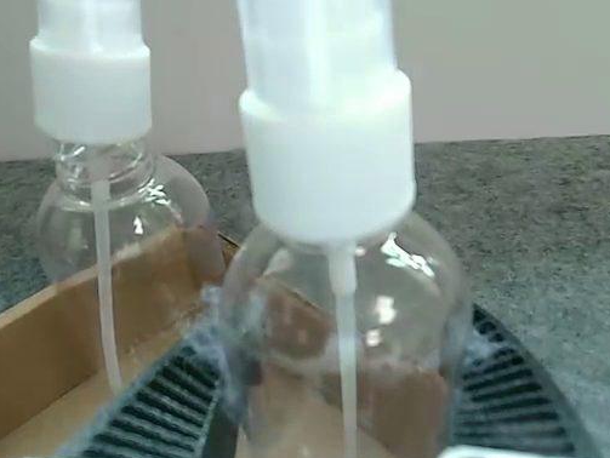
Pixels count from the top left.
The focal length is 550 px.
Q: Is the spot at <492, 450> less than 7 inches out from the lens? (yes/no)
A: Yes
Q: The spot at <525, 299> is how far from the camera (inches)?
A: 8.9 inches
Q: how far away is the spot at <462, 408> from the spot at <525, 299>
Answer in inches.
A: 5.9 inches
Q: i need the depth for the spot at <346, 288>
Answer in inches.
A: 3.5 inches
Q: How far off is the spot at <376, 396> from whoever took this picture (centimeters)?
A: 9.6 centimeters
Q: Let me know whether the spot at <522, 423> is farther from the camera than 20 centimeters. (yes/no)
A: No
